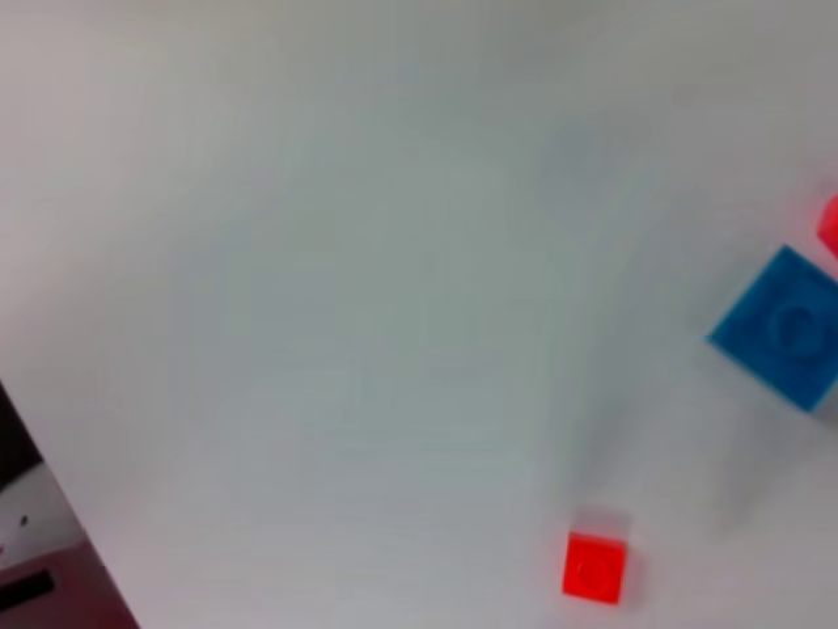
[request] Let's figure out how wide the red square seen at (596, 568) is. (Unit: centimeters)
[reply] 1.6 cm.
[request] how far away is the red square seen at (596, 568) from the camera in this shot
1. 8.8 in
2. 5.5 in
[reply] 1
